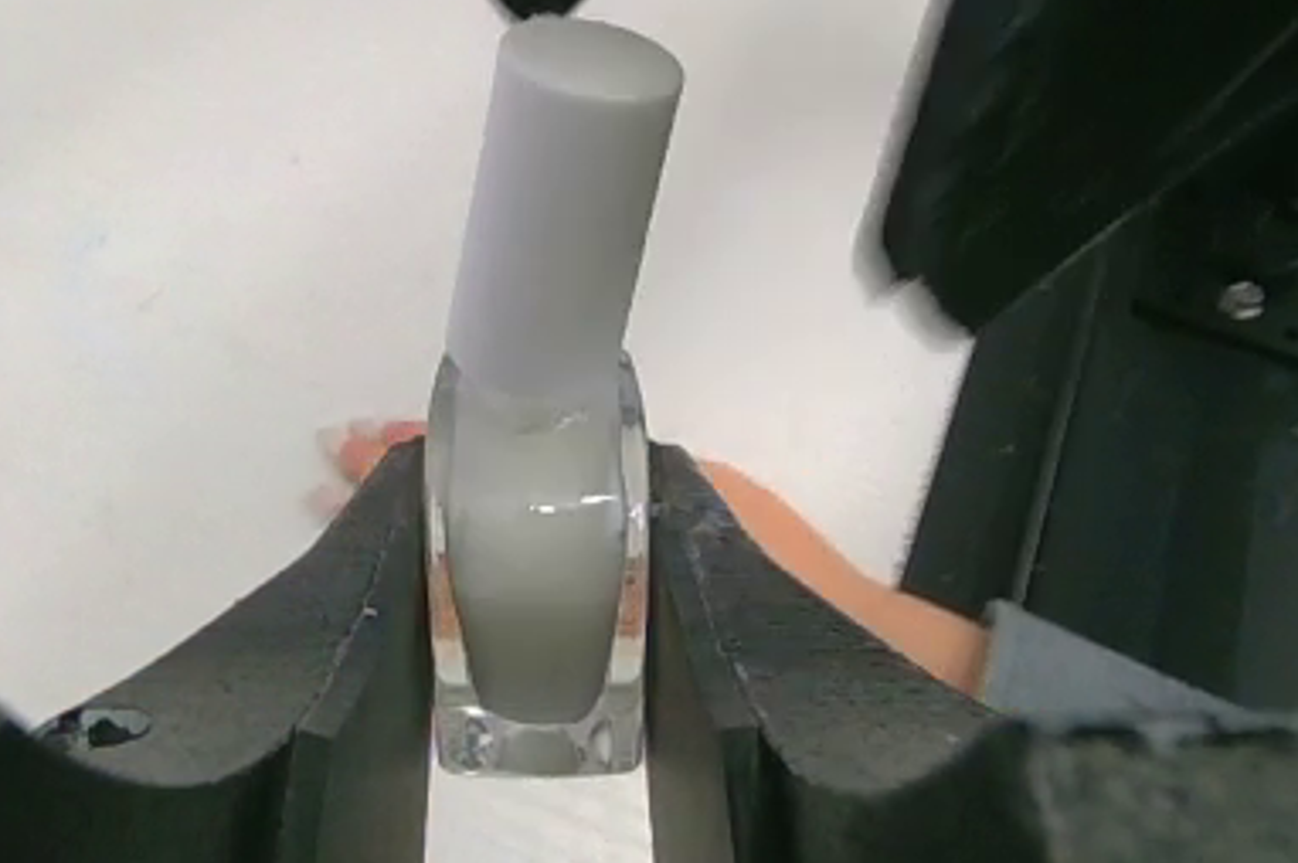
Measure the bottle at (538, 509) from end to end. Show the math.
True span ≈ 7.1 cm
Opposite edges: (522, 772), (568, 23)
Apparent span = √((568 - 522)² + (772 - 23)²) = 750 px
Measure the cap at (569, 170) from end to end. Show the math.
True span ≈ 3.4 cm
Opposite edges: (525, 394), (599, 24)
Apparent span = √((599 - 525)² + (394 - 24)²) = 377 px
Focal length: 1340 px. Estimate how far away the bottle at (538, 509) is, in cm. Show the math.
Depth = focal length · true span / apparent span = 1340 · 7.1 / 750 = 12.7 cm
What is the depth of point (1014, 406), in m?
0.459
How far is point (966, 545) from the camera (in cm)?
42.2
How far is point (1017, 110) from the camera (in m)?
0.088
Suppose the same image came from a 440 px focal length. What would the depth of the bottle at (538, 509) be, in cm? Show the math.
Depth = focal length · true span / apparent span = 440 · 7.1 / 750 = 4.2 cm
